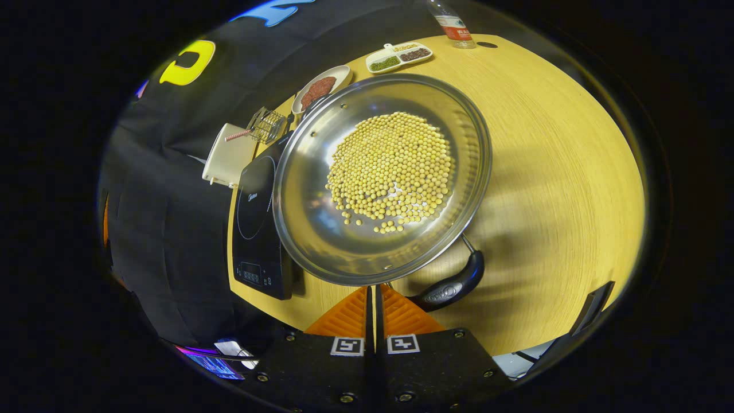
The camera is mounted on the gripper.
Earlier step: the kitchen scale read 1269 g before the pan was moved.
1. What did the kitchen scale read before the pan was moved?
1269 g
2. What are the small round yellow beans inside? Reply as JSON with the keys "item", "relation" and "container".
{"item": "yellow beans", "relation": "in", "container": "steel pan"}
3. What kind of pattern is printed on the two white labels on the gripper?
Black-and-white square marker patterns
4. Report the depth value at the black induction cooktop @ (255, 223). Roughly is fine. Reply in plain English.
The depth is 32 cm.
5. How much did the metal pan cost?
I can't tell the pan's price from the photo.
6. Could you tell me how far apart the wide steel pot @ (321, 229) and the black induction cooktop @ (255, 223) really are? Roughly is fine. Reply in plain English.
Best guess: 18 cm.
